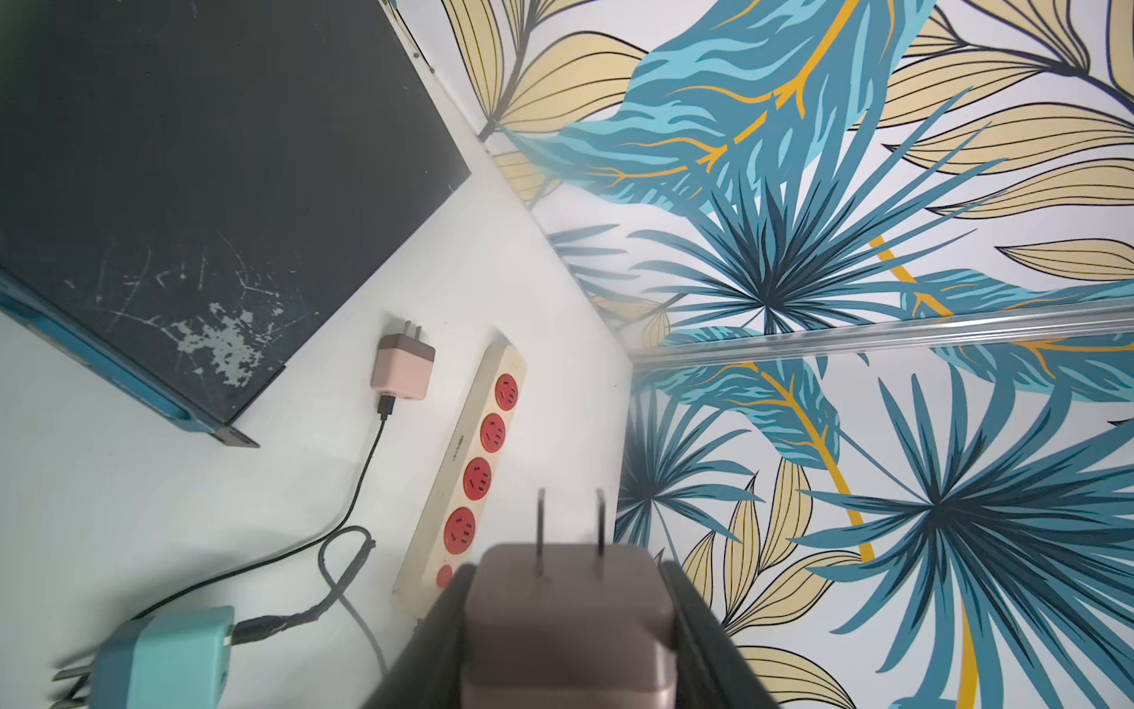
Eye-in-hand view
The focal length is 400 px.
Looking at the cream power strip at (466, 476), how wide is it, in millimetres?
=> 51 mm
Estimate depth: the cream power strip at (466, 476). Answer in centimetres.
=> 36.9 cm
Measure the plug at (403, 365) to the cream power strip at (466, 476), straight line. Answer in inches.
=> 4.5 in
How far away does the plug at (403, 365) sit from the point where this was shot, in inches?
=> 12.8 in
